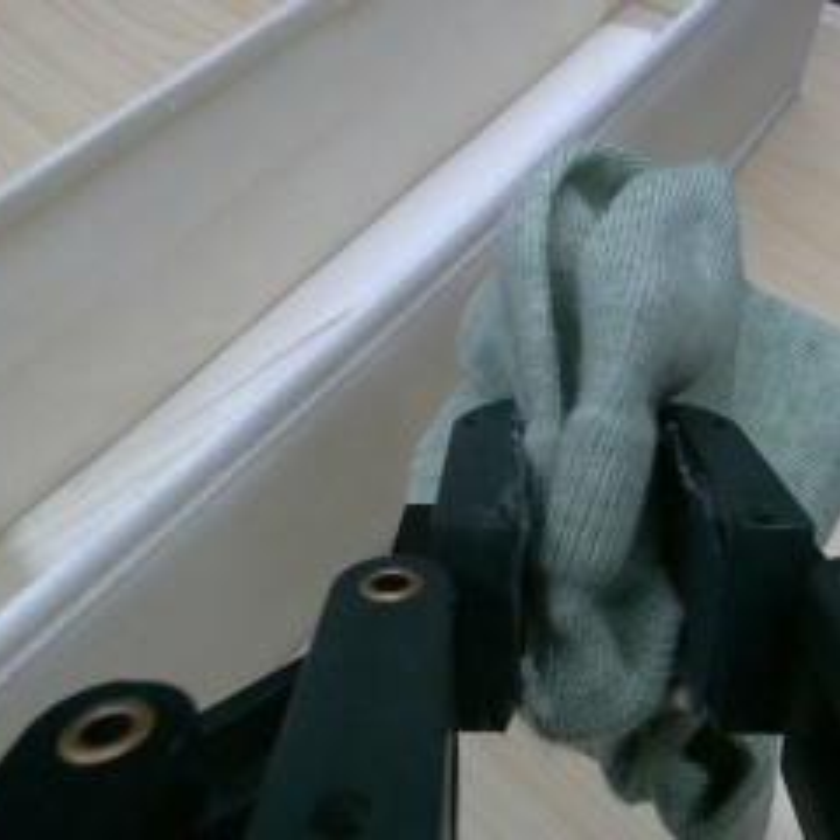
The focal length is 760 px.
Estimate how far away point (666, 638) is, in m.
0.088
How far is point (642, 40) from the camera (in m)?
0.363
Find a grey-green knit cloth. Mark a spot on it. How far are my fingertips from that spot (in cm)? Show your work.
Where the fingertips would meet: pixel (584, 463), depth ≈ 11.2 cm
Grey-green knit cloth: pixel (621, 323), depth ≈ 9.2 cm
Ahead = object depth - fingertip depth = 9.2 - 11.2 = -2.0 cm
Right of the fingertips ≈ 0.3 cm
Down from the fingertips ≈ -1.8 cm
Straight-line distance = √(ahead² + right² + down²) = √((-2.0)² + 0.3² + (-1.8)²) = 2.7 cm
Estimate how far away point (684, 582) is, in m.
0.087
